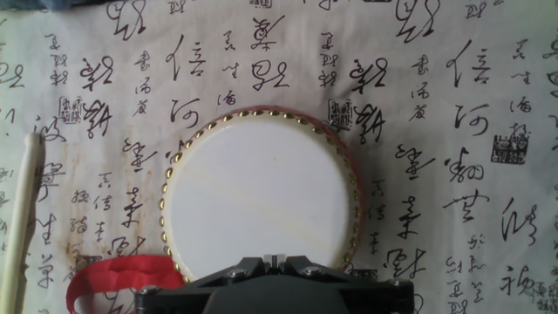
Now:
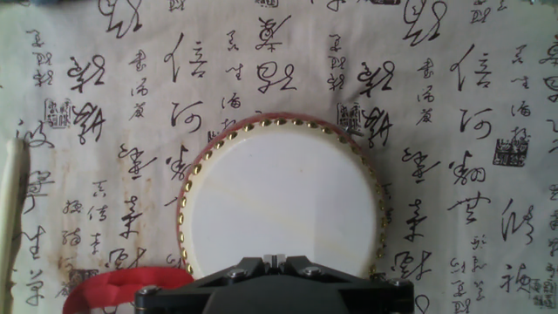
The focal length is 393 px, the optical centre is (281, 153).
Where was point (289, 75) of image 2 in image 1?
[282, 73]
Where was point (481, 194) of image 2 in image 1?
[479, 192]
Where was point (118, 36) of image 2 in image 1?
[124, 38]
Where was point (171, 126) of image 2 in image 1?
[170, 122]
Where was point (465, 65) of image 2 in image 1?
[462, 61]
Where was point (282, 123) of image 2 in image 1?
[259, 113]
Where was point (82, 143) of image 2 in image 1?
[90, 137]
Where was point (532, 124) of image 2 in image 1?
[532, 120]
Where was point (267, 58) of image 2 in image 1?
[261, 56]
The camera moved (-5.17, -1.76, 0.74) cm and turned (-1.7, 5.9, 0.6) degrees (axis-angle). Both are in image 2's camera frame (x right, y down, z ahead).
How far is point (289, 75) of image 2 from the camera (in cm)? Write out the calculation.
In image 1: (282, 73)
Lens distortion: small
Without the rotation = (282, 73) rotated by (1.7, -5.9, -0.6) degrees = (240, 61)
Disparity in x = 240 - 289 = -49 px
Pixels from centre = 240 - 281 = -41 px
Depth = (focal length · move right - pixels from centre · move ahead) / disparity = (393 · (-5.17) - (-41) · 0.74) / (-49) = (-2031.81 - (-30.34)) / (-49) = -2001.47 / (-49) = 40.8 cm
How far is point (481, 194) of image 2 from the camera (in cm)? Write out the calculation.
In image 1: (479, 192)
Lens distortion: small
Without the rotation = (479, 192) rotated by (1.7, -5.9, -0.6) degrees = (431, 177)
Disparity in x = 431 - 481 = -50 px
Pixels from centre = 431 - 281 = 150 px
Depth = (focal length · move right - pixels from centre · move ahead) / disparity = (393 · (-5.17) - 150 · 0.74) / (-50) = (-2031.81 - 111) / (-50) = -2142.81 / (-50) = 42.9 cm
